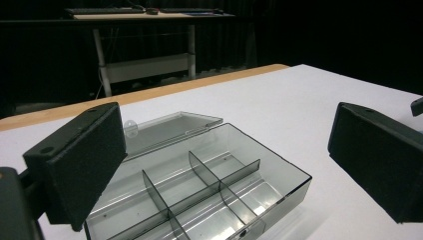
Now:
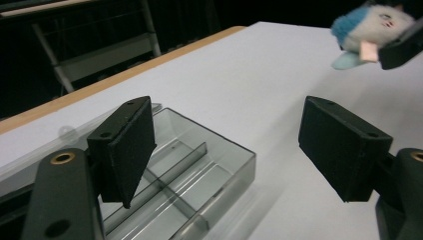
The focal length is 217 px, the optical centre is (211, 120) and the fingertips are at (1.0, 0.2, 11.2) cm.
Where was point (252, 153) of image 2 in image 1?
[309, 176]
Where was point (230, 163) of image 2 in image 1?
[281, 182]
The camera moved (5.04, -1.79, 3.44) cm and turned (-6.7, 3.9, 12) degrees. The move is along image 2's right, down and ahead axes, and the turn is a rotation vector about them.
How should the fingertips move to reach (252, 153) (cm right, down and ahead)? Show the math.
Same point in image 1: (309, 176)
Lens distortion: small
With the camera's turn undone = (309, 176) rotated by (6.7, -3.9, -12) degrees = (297, 130)
Parallax in x = 297 - 252 = 45 px
Pixels from centre = 297 - 211 = 86 px
Depth = (focal length * move right - pixels from centre * move ahead) / parallax = (217 * 5.04 - 86 * 3.44) / 45 = (1093.68 - 295.84) / 45 = 797.84 / 45 = 17.7 cm
Right of the camera = (x - centre x) * depth / focal length = (252 - 211) * 17.7 / 217 = 3.3 cm
Down from the camera = (y - centre y) * depth / focal length = (153 - 120) * 17.7 / 217 = 2.7 cm
From the fingertips = (right, down, depth) - fingertips = (3.3, 2.7, 17.7) - (1.0, 0.2, 11.2) = (2.3, 2.5, 6.5) cm
Between the fingers? no
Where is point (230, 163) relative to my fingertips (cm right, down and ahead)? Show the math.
Same point in image 1: (281, 182)
Lens distortion: small
With the camera's turn undone = (281, 182) rotated by (6.7, -3.9, -12) degrees = (272, 141)
Parallax in x = 272 - 230 = 42 px
Pixels from centre = 272 - 211 = 61 px
Depth = (focal length * move right - pixels from centre * move ahead) / parallax = (217 * 5.04 - 61 * 3.44) / 42 = (1093.68 - 209.84) / 42 = 883.84 / 42 = 21.0 cm
Right of the camera = (x - centre x) * depth / focal length = (230 - 211) * 21.0 / 217 = 1.8 cm
Down from the camera = (y - centre y) * depth / focal length = (163 - 120) * 21.0 / 217 = 4.2 cm
From the fingertips = (right, down, depth) - fingertips = (1.8, 4.2, 21.0) - (1.0, 0.2, 11.2) = (0.8, 4.0, 9.8) cm
Between the fingers? no
